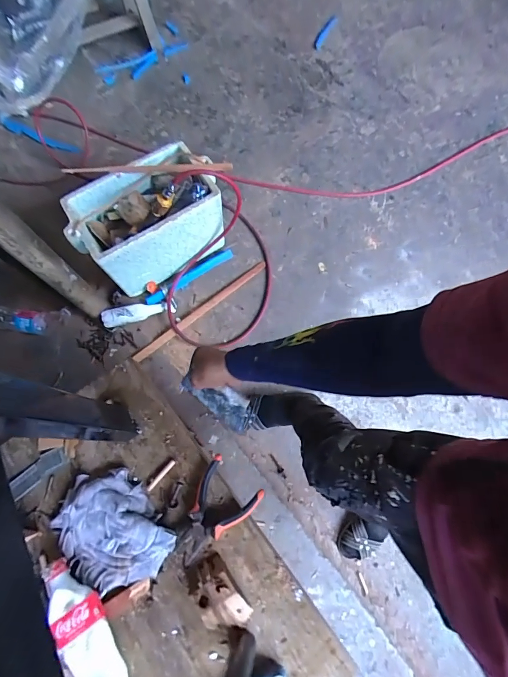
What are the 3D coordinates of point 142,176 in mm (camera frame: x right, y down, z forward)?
(-342, -495, 1096)

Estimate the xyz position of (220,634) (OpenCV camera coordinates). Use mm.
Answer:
(-49, 431, 522)

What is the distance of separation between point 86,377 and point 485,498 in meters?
1.089

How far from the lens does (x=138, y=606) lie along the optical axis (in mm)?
531

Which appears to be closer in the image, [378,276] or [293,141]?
[378,276]

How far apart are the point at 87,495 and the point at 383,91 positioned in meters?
1.727

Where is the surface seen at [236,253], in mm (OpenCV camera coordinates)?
(-63, -302, 1275)

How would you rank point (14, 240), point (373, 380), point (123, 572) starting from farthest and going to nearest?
point (14, 240)
point (123, 572)
point (373, 380)

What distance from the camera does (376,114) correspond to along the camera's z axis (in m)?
1.434

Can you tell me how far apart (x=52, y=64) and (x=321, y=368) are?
70.13 inches

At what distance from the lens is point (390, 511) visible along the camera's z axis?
1.621 ft

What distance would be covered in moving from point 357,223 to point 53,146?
1269 mm

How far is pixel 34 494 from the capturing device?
0.581 m

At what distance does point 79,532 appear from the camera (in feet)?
1.807

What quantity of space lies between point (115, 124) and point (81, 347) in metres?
0.984

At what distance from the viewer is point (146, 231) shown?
39.47 inches

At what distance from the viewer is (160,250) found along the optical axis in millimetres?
1109

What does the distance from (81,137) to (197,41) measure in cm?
77.5

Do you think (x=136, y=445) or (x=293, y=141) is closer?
(x=136, y=445)

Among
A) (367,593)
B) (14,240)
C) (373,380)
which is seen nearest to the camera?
(373,380)

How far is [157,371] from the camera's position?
1164 millimetres

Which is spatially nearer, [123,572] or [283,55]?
[123,572]

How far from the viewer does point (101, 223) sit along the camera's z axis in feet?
3.703
